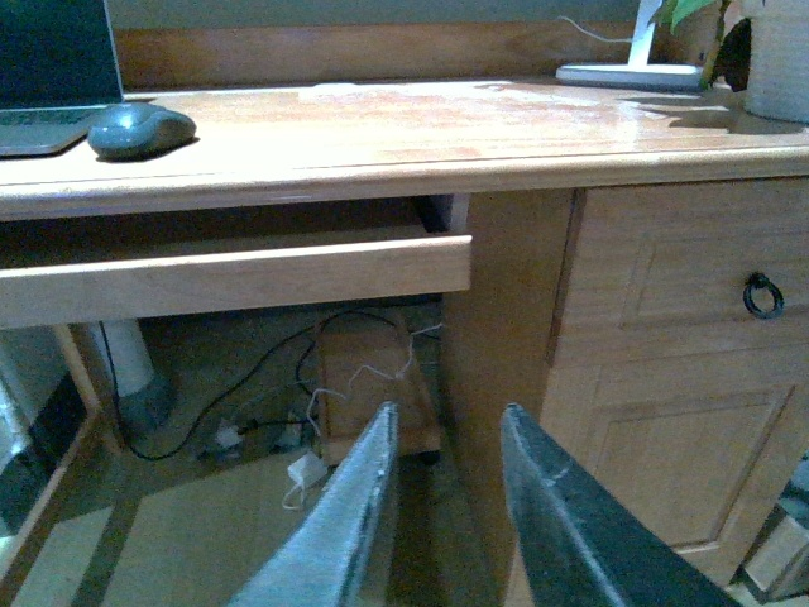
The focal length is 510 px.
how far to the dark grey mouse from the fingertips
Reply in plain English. Straight-line range from the fingertips to the dark grey mouse: 40.5 cm.
